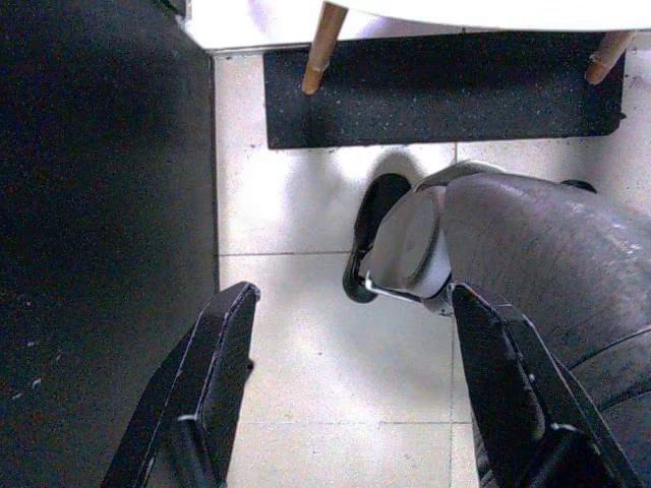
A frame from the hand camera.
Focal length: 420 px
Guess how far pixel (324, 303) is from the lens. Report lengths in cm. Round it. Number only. 65
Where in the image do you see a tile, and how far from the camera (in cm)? (315, 334), 66 cm
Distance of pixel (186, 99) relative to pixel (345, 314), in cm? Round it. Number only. 38
